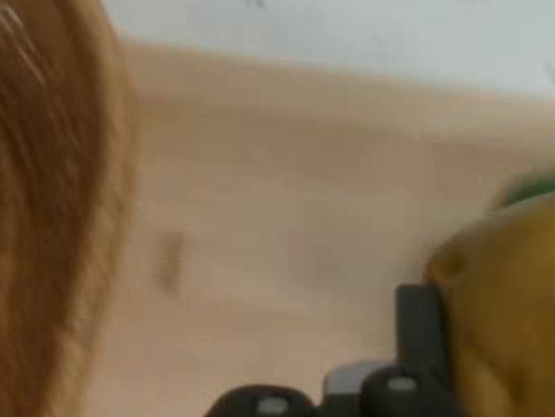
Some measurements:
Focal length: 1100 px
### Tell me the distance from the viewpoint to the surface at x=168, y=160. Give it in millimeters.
395 millimeters

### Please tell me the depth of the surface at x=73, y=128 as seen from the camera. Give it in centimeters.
35.3 centimeters

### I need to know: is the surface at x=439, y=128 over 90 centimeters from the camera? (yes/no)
no

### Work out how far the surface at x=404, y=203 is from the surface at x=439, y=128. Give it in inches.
1.3 inches

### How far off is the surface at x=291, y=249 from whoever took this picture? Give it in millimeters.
385 millimeters

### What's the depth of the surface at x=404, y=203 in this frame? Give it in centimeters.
38.9 centimeters

